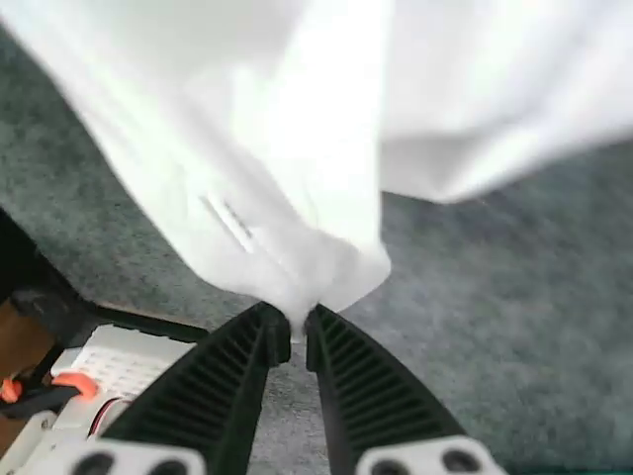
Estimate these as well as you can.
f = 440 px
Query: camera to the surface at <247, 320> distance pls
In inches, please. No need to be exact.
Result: The camera is 5 in from the surface at <247, 320>.
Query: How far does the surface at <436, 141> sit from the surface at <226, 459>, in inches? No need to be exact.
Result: Around 4 in, point to point.
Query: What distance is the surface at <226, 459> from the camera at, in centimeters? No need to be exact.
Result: About 8 cm from the camera.
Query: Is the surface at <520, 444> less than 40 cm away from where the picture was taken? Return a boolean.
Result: True
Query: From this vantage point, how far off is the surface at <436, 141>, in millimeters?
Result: 149 mm, roughly.
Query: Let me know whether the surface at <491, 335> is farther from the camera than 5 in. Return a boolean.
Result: True
